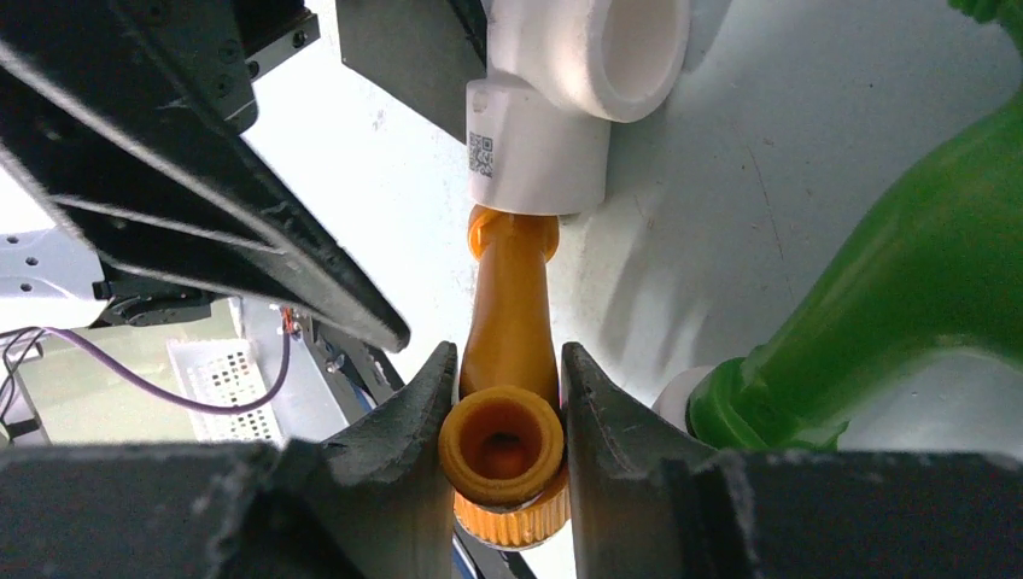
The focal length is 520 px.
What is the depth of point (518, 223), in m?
0.140
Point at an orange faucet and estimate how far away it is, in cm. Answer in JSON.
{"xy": [502, 431], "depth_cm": 9.8}
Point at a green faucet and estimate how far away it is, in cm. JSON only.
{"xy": [915, 296], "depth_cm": 7.1}
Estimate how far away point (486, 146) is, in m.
0.125
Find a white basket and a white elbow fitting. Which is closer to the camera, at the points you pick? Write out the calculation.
White basket: at (218, 374), depth ≈ 78.9 cm
White elbow fitting: at (584, 54), depth ≈ 9.9 cm
Comparison: 9.9 < 78.9
Answer: white elbow fitting
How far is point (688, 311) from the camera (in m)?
0.136
